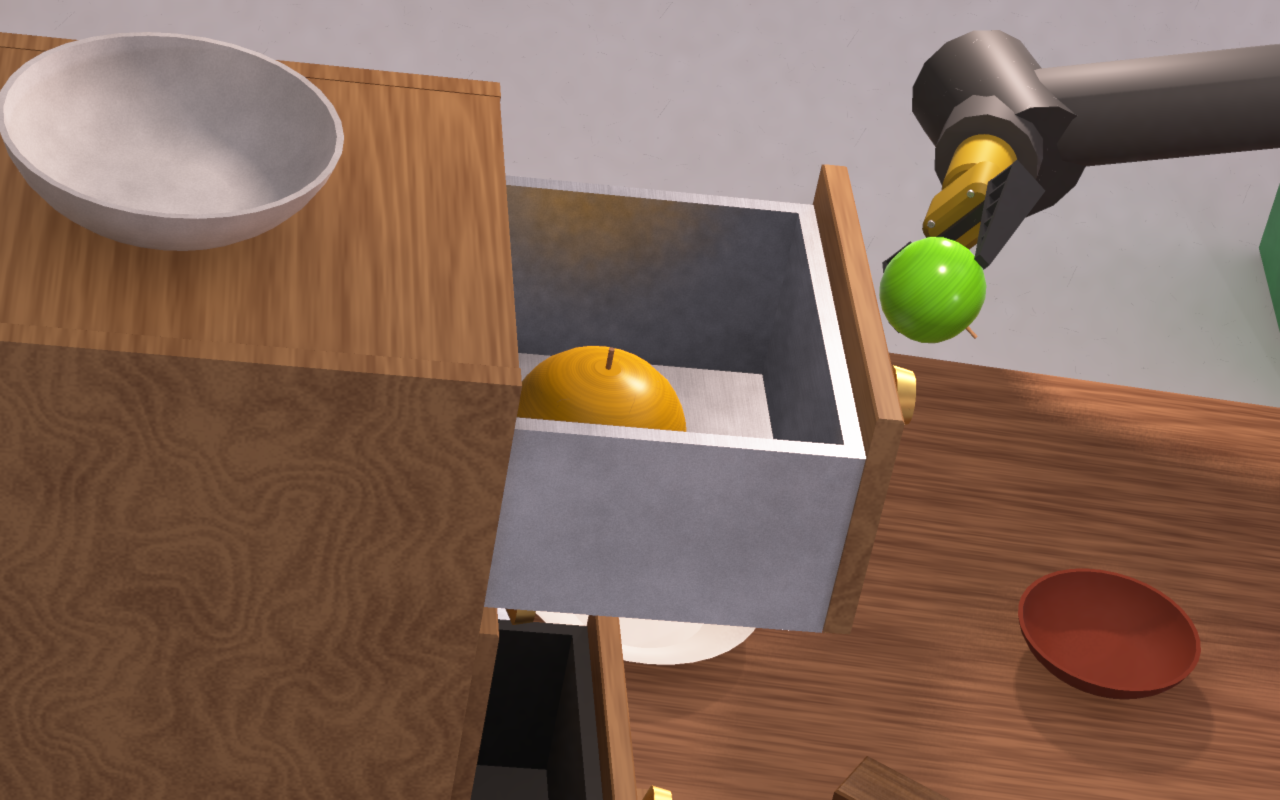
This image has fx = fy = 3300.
From where the picture was taken, the bowl seen at (1108, 633) is about 2.13 m away.
Measured from the camera, the point at (390, 710) is 1.42 m away.
Checking the point at (566, 436) against the point at (1082, 466), the farther from the camera turns out to be the point at (1082, 466).
The camera's distance to the point at (1233, 757) comes out to 2.05 m.
The camera sees the point at (42, 302) at a depth of 1.31 m.
The depth of the point at (926, 478) is 2.24 m.
The actual distance between the bowl seen at (1108, 633) and the point at (701, 659) is close to 0.29 m.
Looking through the camera, the point at (701, 659) is about 2.01 m away.
